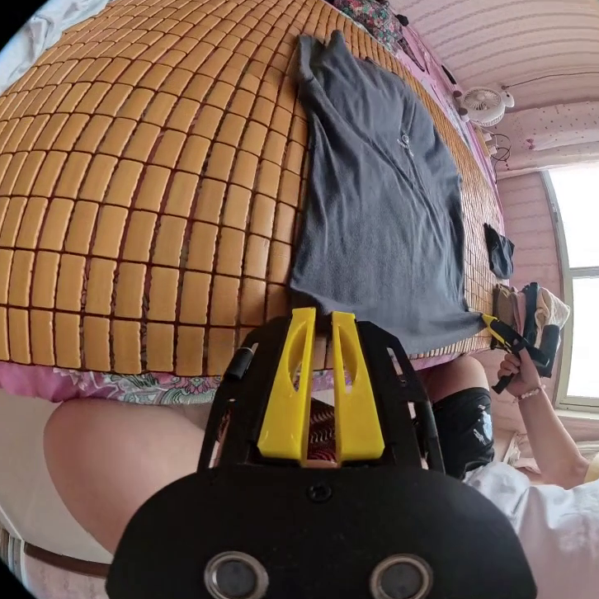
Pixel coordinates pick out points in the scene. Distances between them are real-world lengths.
Q: how far the spot at (370, 268) from the spot at (387, 432)
A: ~218 mm
Q: So which is further, the spot at (477, 440) or the spot at (378, 349)?
A: the spot at (477, 440)
Q: depth check: the spot at (370, 268) vs the spot at (277, 418), which is farther
A: the spot at (370, 268)
Q: If I drew a straight line from the spot at (277, 418) to the spot at (378, 349), how long would it be?
A: ~49 mm
Q: What's the range from the camera to the spot at (370, 398)?
A: ~72 mm
Q: The spot at (387, 432) is how far from the camera?
A: ~61 mm
Q: How far back from the lens is the spot at (371, 195)?
A: ~265 mm
